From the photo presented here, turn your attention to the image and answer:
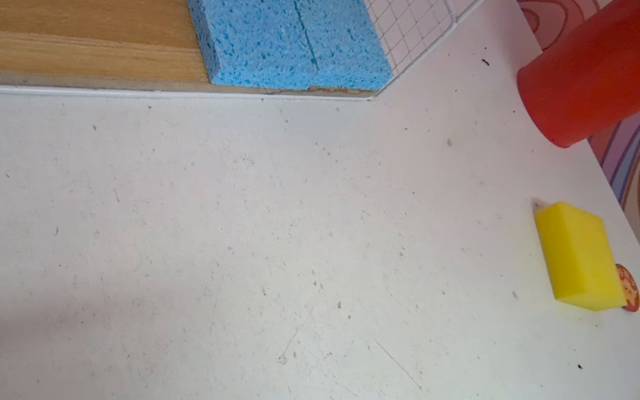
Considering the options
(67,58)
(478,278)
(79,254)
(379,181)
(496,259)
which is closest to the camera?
(79,254)

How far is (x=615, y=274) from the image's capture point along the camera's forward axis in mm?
455

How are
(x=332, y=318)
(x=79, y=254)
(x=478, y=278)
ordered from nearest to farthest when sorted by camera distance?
(x=79, y=254) < (x=332, y=318) < (x=478, y=278)

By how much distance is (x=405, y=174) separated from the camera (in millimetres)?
361

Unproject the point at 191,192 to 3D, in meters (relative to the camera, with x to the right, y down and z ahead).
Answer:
(-0.071, -0.004, 0.227)

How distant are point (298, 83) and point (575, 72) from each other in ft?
1.209

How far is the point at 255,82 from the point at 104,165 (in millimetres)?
106

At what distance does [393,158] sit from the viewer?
359 mm

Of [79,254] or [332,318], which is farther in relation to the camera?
[332,318]

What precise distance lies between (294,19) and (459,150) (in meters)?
0.204

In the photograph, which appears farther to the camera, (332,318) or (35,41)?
(332,318)

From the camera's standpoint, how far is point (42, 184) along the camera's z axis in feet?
0.581

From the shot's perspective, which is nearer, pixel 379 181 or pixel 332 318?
pixel 332 318

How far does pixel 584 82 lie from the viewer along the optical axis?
0.528 meters

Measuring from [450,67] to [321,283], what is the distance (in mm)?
311

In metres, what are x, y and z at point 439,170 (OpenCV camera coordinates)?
(0.096, -0.021, 0.395)

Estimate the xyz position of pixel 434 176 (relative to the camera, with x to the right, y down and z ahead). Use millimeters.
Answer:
(90, -16, 386)

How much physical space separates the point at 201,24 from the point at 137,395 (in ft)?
0.643

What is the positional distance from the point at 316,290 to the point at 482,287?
0.169m

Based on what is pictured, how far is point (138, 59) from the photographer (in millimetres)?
225

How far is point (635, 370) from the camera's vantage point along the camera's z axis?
1.539 feet

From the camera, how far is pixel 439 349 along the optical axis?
30.3 cm

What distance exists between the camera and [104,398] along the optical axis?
0.514 feet
